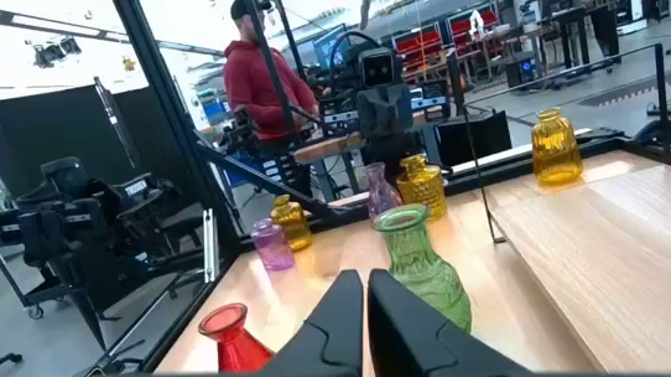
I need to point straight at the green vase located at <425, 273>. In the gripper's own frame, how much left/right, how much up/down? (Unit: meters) 0.073 to the right, 0.096 down
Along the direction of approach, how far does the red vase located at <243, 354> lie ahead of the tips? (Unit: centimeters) 17.7
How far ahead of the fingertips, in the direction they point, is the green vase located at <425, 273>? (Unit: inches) 7.7
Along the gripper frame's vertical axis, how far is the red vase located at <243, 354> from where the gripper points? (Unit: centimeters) 16.1 down
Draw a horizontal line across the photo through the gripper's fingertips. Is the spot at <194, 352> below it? yes
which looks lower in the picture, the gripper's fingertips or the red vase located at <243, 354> the red vase located at <243, 354>
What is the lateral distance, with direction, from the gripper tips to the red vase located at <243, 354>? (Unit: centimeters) 7.7 to the left
